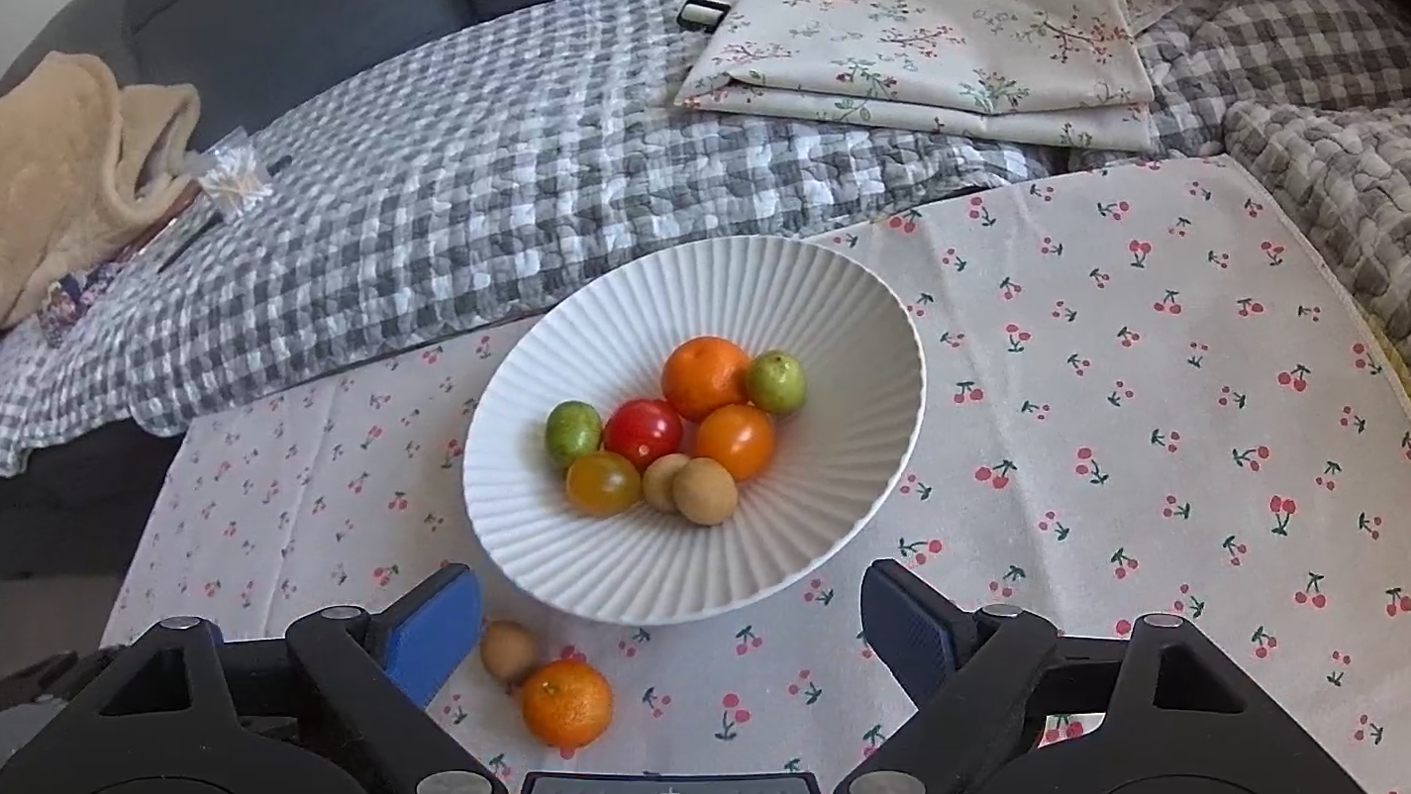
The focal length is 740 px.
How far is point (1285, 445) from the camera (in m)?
0.236
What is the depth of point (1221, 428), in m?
0.257
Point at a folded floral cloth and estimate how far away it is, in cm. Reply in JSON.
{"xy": [930, 30], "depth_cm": 45.3}
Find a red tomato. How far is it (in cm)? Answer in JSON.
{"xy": [643, 433], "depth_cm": 33.2}
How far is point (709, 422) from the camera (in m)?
0.325
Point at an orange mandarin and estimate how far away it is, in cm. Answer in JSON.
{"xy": [704, 376], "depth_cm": 33.5}
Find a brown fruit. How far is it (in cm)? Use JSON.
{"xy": [509, 650], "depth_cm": 29.6}
